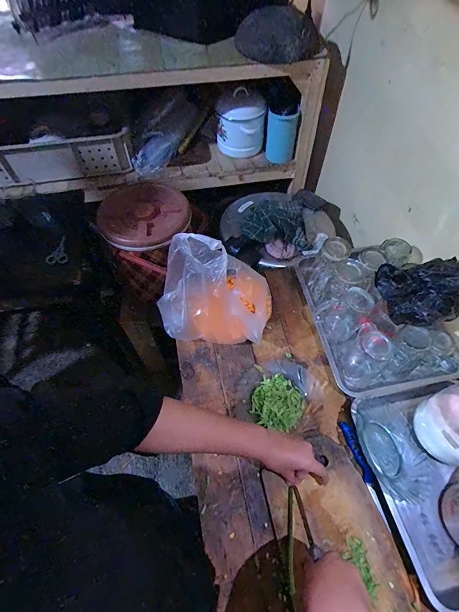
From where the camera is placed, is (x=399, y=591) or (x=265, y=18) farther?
(x=265, y=18)

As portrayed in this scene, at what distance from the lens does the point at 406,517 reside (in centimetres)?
54.0

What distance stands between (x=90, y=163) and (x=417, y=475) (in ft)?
4.405

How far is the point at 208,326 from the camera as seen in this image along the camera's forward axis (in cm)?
67.3

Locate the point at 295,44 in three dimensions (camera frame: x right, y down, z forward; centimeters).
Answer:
(18.4, -72.2, 87.5)

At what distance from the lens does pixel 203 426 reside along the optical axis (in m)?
0.457

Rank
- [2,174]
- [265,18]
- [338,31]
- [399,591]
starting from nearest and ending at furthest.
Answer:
[399,591], [265,18], [338,31], [2,174]

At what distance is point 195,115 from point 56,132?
52.8 cm

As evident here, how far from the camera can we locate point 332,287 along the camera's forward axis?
72.4 centimetres

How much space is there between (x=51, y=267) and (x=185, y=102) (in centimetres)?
71.6

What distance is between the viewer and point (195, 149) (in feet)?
4.166

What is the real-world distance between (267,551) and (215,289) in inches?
18.53

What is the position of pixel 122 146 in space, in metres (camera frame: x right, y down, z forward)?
(-0.379, -0.565, 1.121)

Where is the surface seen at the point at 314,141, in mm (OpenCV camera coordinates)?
(313, -597, 1142)

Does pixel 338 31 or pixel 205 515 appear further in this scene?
pixel 338 31

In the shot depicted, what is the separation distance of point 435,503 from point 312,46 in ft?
3.746

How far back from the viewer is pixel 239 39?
3.064 ft

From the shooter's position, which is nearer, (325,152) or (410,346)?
(410,346)

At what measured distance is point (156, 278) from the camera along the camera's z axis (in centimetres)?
101.6

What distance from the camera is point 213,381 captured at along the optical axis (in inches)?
26.94

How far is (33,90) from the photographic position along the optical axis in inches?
38.57

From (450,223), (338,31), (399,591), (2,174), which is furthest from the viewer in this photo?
(2,174)

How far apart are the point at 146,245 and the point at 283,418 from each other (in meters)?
0.611
